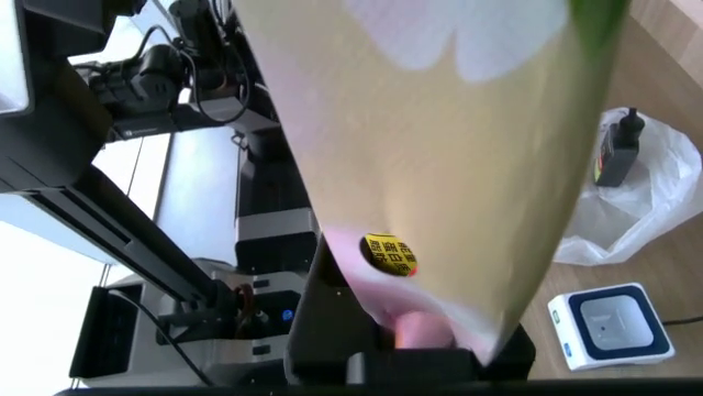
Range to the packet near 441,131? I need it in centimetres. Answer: 5 centimeters
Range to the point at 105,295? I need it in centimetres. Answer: 56 centimeters
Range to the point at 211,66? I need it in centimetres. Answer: 57 centimeters
